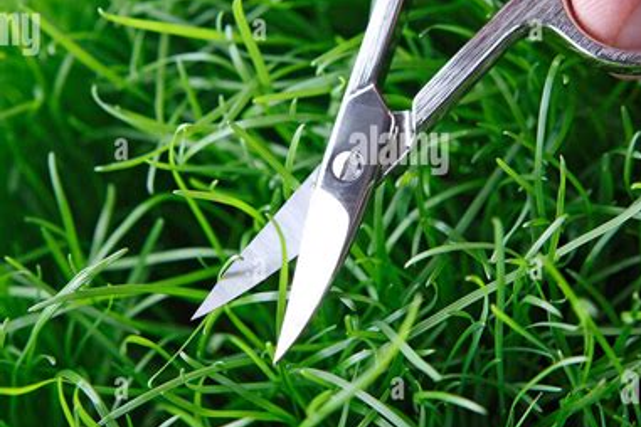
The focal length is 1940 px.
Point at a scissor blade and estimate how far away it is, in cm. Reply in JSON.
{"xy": [323, 251], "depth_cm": 24.9}
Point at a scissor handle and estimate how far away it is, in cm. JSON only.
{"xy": [564, 26], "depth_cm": 25.6}
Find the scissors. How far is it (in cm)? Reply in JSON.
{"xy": [401, 130], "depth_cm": 25.5}
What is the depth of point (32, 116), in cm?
29.0
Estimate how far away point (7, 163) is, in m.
0.29
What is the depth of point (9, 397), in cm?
26.9
